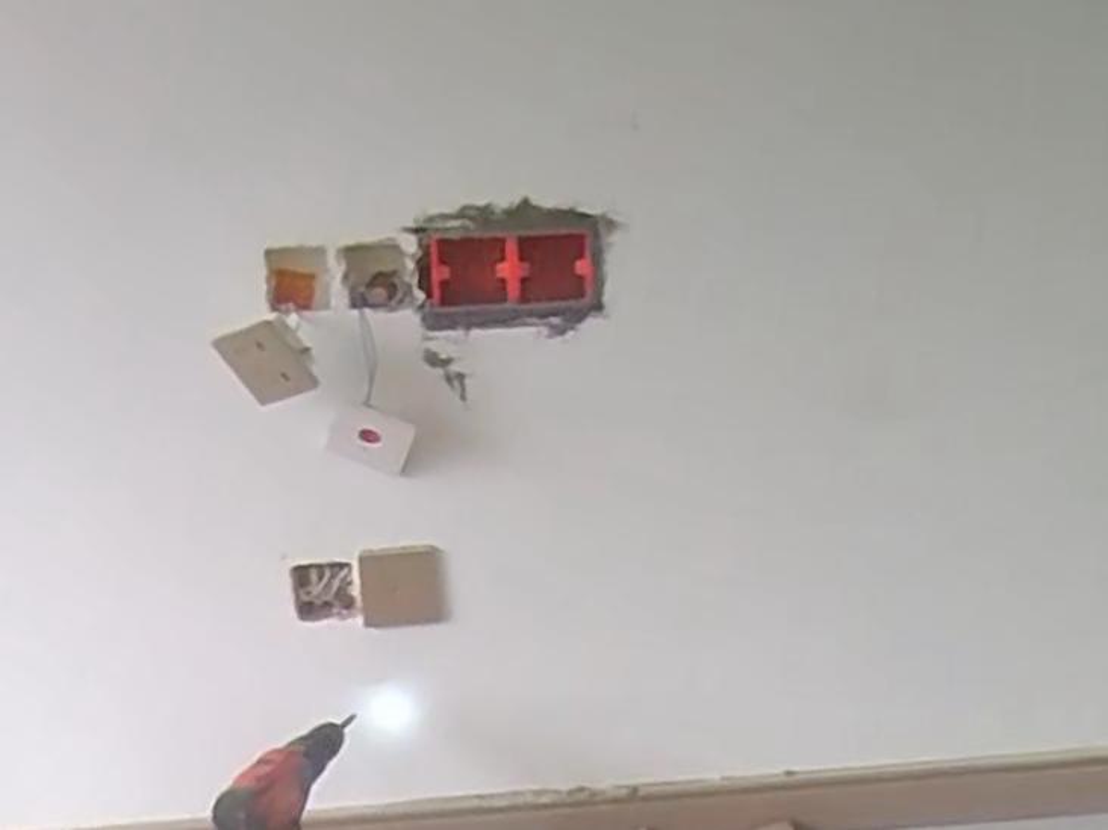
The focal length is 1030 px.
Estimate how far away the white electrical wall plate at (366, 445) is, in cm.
114.8
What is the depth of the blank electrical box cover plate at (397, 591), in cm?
119.3
